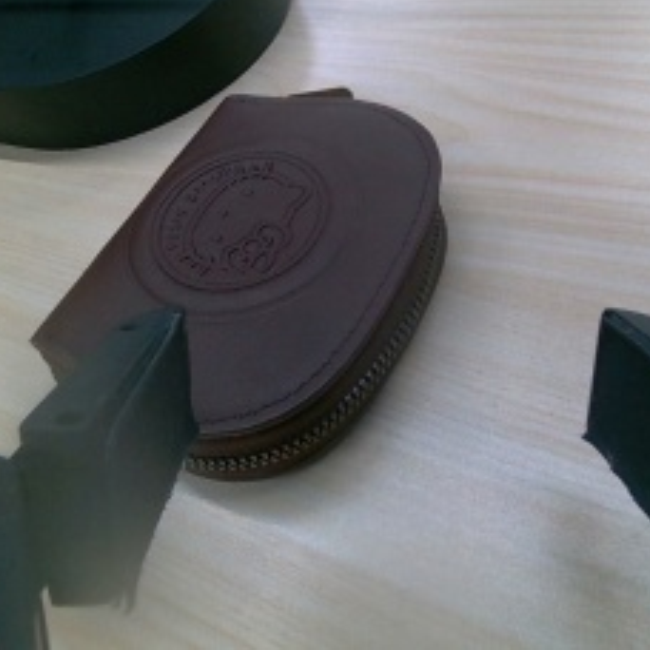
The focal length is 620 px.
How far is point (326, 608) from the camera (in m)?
0.133
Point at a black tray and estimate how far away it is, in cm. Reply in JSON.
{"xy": [49, 58], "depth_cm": 27.9}
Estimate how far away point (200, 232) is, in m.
0.163
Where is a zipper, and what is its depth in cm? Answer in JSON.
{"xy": [292, 451], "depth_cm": 13.8}
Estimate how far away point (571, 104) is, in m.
0.195
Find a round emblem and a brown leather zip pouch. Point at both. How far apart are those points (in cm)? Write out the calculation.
Round emblem: pixel (240, 215), depth ≈ 16.3 cm
Brown leather zip pouch: pixel (280, 238), depth ≈ 15.6 cm
Difference across the image ≈ 1.3 cm
Depth difference = 16.3 − 15.6 = 0.7 cm
Straight-line distance = √(difference across the image² + depth difference²) = √(1.3² + 0.7²) = 1.5 cm
